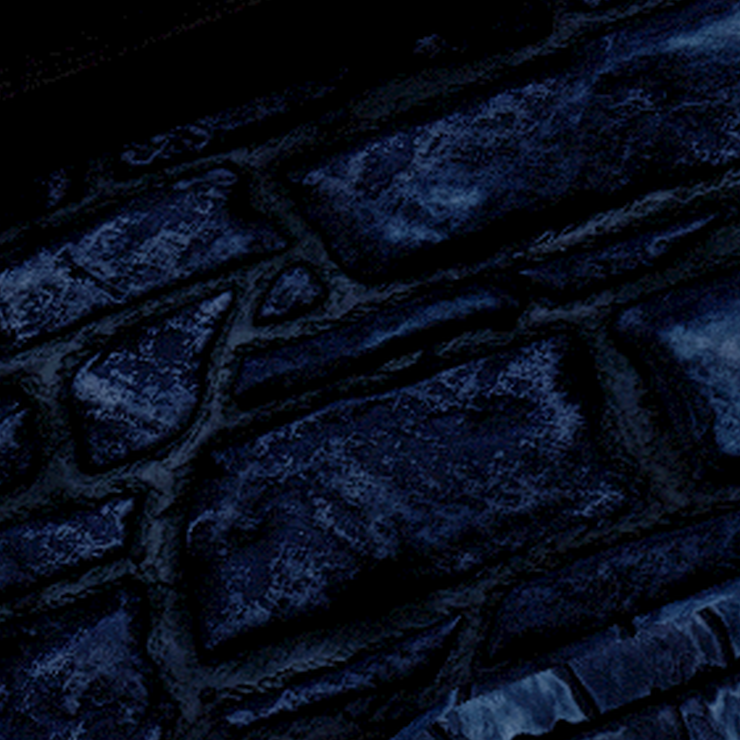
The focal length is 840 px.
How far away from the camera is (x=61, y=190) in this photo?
85.7 inches

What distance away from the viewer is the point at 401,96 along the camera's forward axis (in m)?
2.05

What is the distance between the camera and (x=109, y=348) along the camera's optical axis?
195cm

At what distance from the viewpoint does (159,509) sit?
5.72 ft

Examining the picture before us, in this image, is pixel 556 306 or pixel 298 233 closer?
pixel 556 306

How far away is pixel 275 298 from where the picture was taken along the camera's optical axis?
189 centimetres

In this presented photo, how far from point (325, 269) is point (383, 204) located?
0.64 ft

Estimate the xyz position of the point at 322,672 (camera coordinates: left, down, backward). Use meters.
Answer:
(0.09, 0.57, -1.51)

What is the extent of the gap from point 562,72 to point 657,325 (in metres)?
0.65

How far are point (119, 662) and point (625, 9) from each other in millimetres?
1769

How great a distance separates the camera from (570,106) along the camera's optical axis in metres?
1.92

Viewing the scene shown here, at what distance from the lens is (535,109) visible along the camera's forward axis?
194 centimetres

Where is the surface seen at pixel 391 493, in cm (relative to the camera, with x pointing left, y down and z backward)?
(-4, 25, -163)

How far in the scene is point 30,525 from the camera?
70.9 inches

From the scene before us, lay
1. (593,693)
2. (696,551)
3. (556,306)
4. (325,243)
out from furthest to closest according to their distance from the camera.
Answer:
1. (325,243)
2. (556,306)
3. (696,551)
4. (593,693)

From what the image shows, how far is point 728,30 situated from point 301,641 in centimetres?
156

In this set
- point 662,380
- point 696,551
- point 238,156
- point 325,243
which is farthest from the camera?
point 238,156

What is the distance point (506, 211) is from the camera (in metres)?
1.85

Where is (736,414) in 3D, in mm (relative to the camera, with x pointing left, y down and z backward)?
(-678, 87, -1537)

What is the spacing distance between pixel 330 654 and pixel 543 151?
3.76 feet

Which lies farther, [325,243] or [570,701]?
[325,243]

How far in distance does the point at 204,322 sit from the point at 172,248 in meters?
0.22
